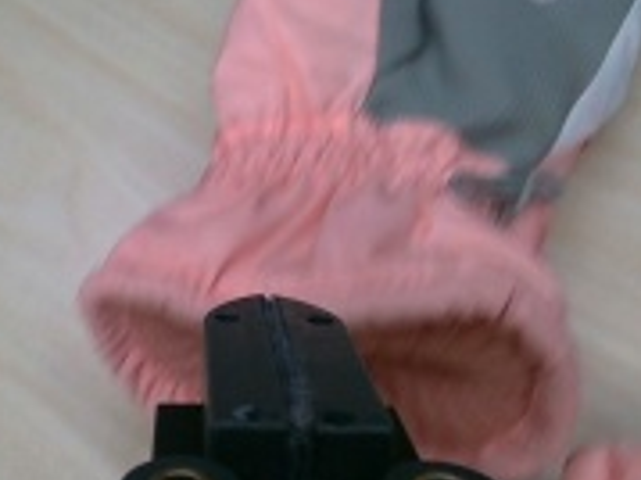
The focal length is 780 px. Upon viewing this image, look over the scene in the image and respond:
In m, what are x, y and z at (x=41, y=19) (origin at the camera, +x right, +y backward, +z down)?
(-0.094, -0.255, -0.074)

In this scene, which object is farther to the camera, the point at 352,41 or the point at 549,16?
the point at 549,16

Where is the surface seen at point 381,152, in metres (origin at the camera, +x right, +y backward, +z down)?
(0.012, -0.176, -0.019)

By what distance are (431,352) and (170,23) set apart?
0.509 ft

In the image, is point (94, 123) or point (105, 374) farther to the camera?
point (94, 123)

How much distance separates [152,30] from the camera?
25.3 cm

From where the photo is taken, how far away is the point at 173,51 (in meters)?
0.247

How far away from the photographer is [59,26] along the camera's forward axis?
254mm

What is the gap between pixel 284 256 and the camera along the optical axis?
0.485 feet

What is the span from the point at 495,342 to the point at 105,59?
16.2 cm

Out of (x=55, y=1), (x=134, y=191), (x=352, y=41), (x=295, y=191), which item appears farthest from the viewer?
(x=55, y=1)

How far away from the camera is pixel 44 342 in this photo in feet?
0.613

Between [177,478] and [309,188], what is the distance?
0.103m

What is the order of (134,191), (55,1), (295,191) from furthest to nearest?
(55,1)
(134,191)
(295,191)

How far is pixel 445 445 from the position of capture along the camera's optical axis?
161 mm

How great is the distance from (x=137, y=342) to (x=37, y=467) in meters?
0.041

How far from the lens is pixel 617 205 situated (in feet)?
0.722

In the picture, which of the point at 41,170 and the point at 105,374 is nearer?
the point at 105,374

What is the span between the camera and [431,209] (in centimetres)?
15.9

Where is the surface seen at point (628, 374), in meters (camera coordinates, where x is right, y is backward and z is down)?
(0.070, -0.192, 0.032)

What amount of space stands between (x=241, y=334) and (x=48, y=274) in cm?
12.2

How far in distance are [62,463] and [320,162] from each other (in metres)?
0.090

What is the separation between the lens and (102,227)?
0.683 feet
